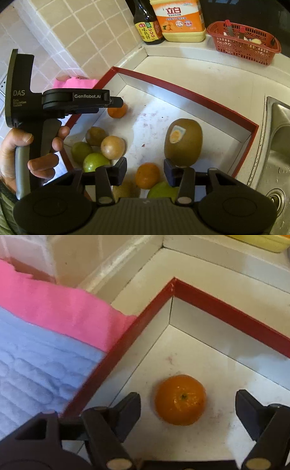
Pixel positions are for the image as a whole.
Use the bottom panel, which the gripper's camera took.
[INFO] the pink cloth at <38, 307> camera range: 200 millimeters
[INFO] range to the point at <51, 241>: 183 millimeters
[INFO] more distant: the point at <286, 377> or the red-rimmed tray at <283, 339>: the point at <286, 377>
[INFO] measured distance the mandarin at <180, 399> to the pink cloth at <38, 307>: 148 millimeters
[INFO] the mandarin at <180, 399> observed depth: 175 millimeters
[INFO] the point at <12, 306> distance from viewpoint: 203 millimeters
